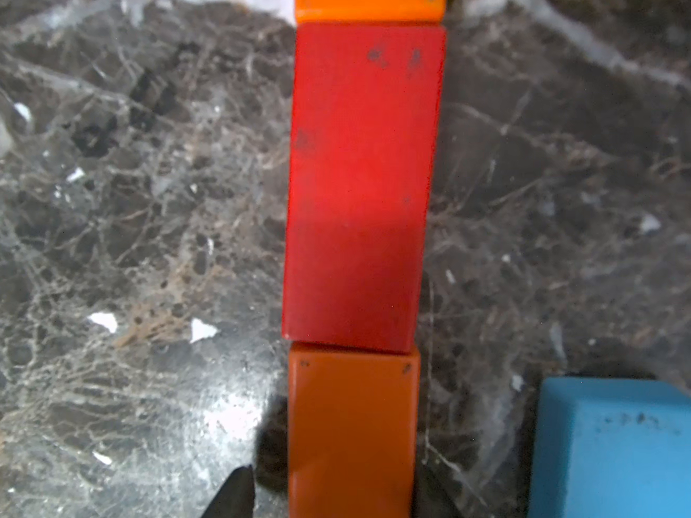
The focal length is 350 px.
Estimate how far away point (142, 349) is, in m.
0.10
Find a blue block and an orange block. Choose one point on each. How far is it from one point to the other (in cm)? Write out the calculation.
Blue block: pixel (624, 436), depth ≈ 7.4 cm
Orange block: pixel (354, 390), depth ≈ 7.8 cm
Difference across the image ≈ 5.7 cm
Depth difference = 7.8 − 7.4 = 0.4 cm
Straight-line distance = √(difference across the image² + depth difference²) = √(5.7² + 0.4²) = 5.7 cm
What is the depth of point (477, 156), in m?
0.08
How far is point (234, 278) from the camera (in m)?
0.09
